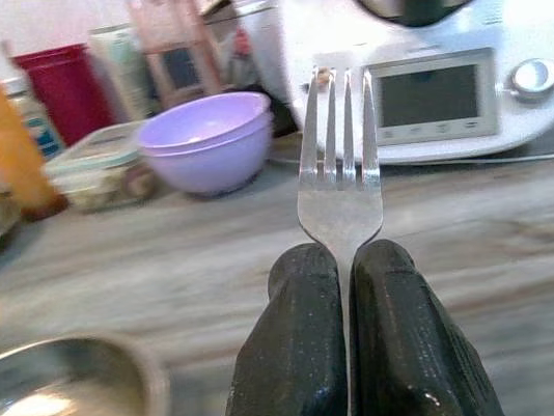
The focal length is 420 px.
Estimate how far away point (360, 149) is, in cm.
13.2
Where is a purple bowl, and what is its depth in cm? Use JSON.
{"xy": [200, 123], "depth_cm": 49.8}
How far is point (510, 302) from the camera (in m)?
0.252
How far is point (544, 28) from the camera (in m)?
0.379
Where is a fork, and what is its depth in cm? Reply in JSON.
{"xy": [338, 202], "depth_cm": 11.7}
